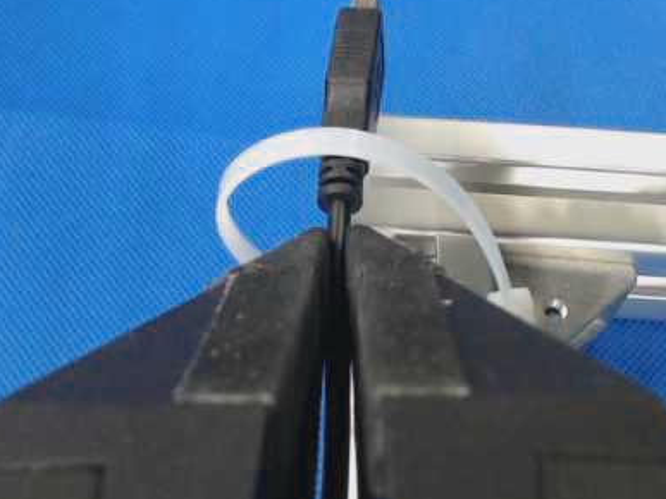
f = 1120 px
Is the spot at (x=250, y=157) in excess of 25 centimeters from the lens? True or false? False
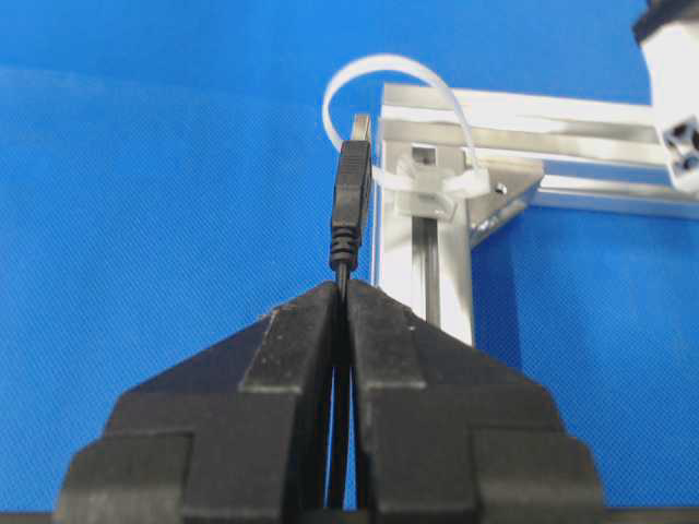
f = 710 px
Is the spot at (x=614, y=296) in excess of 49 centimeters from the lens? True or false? False
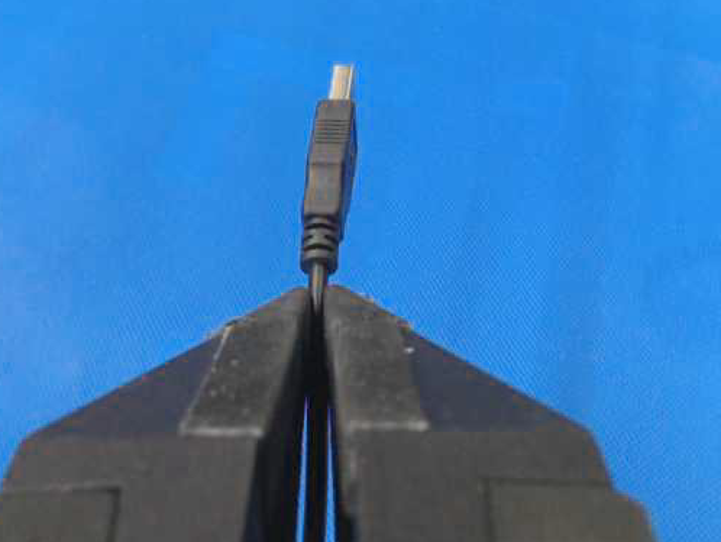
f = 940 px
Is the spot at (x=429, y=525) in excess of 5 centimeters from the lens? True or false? True
